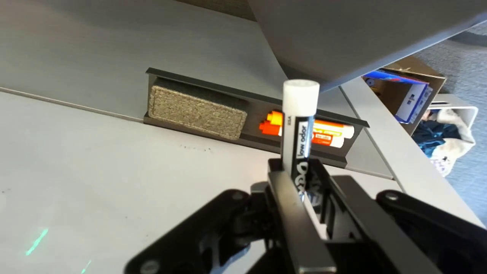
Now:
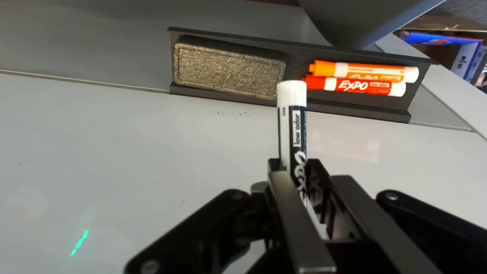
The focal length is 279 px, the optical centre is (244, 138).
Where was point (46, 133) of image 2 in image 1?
[26, 159]
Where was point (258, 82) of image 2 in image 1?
[222, 125]
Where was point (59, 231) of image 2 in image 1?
[39, 259]
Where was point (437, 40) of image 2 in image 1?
[392, 78]
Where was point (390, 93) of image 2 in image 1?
[331, 144]
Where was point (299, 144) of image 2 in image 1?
moved
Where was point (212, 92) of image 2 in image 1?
[181, 127]
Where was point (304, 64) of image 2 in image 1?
[263, 113]
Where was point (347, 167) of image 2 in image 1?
hidden
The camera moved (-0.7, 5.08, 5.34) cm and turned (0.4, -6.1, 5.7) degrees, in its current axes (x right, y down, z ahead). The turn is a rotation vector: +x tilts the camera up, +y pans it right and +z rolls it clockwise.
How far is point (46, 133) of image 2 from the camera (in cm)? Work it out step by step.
Same point in image 1: (26, 159)
Lens distortion: small
Without the rotation = (26, 159) rotated by (-0.4, 6.1, -5.7) degrees = (73, 178)
Disparity in y = 178 - 133 = 45 px
Pixels from centre = 178 - 138 = 40 px
Depth = (focal length * move down - pixels from centre * move ahead) / disparity = (279 * 5.08 - 40 * 5.34) / 45 = (1417.32 - 213.6) / 45 = 1203.72 / 45 = 26.7 cm
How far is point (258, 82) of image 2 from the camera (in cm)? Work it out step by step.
Same point in image 1: (222, 125)
Lens distortion: small
Without the rotation = (222, 125) rotated by (-0.4, 6.1, -5.7) degrees = (251, 128)
Disparity in y = 128 - 82 = 46 px
Pixels from centre = 128 - 138 = -10 px
Depth = (focal length * move down - pixels from centre * move ahead) / disparity = (279 * 5.08 - (-10) * 5.34) / 46 = (1417.32 - (-53.4)) / 46 = 1470.72 / 46 = 32.0 cm
